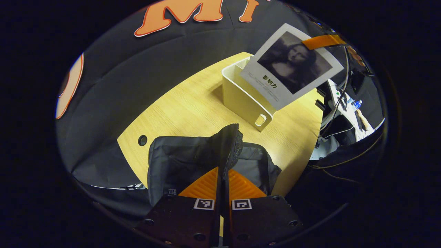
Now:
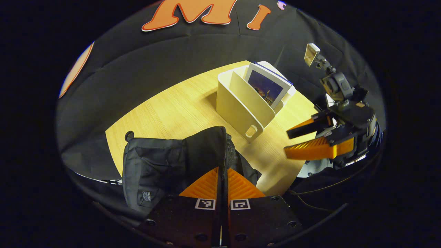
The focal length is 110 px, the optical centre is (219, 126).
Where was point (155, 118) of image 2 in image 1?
[165, 119]
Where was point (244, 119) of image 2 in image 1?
[252, 109]
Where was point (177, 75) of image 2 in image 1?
[179, 74]
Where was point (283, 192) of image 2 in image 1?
[297, 177]
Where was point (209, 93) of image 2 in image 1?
[213, 87]
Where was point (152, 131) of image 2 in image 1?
[165, 131]
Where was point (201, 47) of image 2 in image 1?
[198, 44]
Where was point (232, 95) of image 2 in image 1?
[238, 88]
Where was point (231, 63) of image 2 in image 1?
[230, 56]
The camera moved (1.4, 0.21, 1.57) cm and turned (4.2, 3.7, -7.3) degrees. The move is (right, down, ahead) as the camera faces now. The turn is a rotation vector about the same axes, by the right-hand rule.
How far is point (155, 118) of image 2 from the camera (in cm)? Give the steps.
In image 1: (165, 119)
Lens distortion: too large to triangulate
Depth by eye ≈ 41.7 cm
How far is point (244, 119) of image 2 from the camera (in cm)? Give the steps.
In image 1: (252, 109)
Lens distortion: small
Without the rotation = (252, 109) rotated by (-4.2, -3.7, 7.3) degrees = (246, 121)
Parallax in x = 246 − 244 = 2 px, too small to triangulate
Depth by eye ≈ 34.2 cm
